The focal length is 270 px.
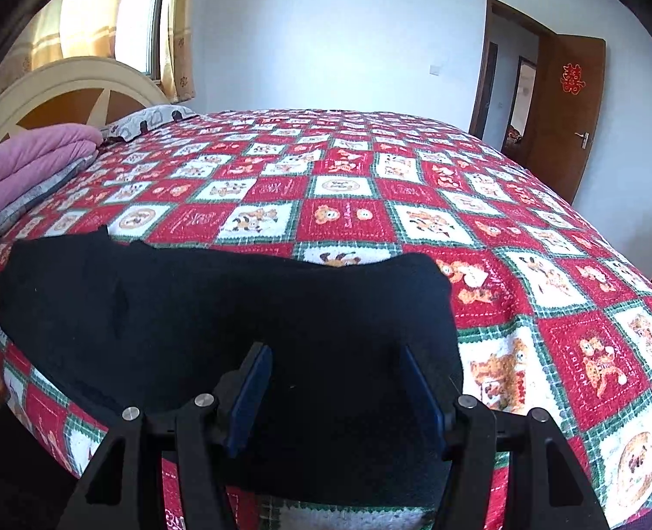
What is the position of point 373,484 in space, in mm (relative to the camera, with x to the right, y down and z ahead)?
(19, 89, 80)

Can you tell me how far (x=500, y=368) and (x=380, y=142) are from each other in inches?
21.97

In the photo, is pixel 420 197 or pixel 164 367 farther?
pixel 420 197

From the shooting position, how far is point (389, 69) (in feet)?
5.63

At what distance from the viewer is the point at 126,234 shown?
9.58 inches

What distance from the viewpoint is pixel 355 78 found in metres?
1.79

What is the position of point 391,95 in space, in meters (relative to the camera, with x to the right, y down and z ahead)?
(0.541, -1.433, 1.867)

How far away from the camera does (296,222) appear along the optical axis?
0.863 feet

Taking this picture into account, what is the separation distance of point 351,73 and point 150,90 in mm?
1524

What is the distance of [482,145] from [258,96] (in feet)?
6.22

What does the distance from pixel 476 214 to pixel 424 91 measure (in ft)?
7.11

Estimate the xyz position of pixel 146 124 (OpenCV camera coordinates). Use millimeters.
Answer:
(-800, -635, 862)

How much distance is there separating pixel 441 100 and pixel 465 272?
2362 millimetres

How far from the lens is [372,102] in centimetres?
191.7

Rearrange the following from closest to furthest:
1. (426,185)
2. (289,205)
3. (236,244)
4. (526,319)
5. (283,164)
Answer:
(526,319)
(236,244)
(289,205)
(426,185)
(283,164)

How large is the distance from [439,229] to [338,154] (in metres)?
0.29

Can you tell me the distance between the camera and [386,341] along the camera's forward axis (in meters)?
0.12

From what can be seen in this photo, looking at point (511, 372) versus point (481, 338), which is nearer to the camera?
point (511, 372)

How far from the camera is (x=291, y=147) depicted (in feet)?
1.78

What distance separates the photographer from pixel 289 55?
1.67 meters

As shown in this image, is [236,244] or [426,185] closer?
[236,244]

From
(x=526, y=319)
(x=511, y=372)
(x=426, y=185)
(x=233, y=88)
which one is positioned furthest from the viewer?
(x=233, y=88)

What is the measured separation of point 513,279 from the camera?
0.578 feet
